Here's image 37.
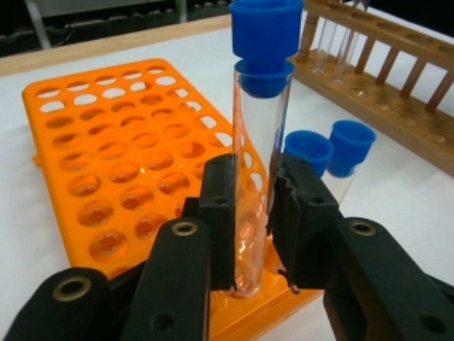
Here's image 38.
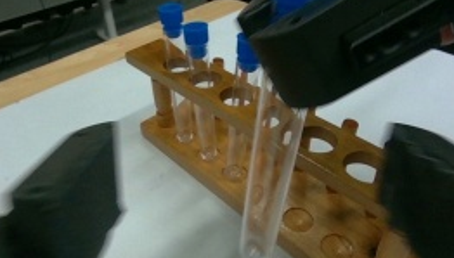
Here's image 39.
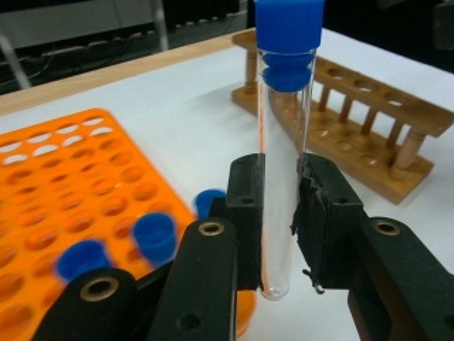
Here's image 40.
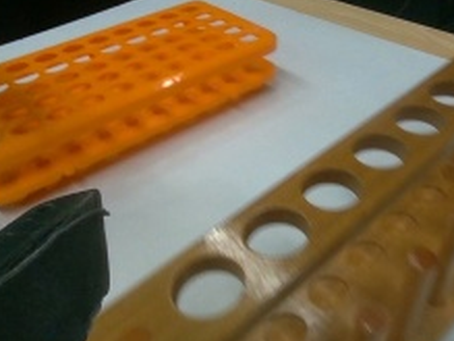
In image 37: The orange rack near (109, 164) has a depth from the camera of 18.7 centimetres.
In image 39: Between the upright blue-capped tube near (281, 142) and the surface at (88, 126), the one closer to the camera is the upright blue-capped tube near (281, 142).
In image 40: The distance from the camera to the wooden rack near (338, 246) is 15.1 centimetres.
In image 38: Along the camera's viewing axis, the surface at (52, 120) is 36.7 centimetres out.
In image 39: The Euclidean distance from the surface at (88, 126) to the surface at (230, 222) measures 24.8 centimetres.
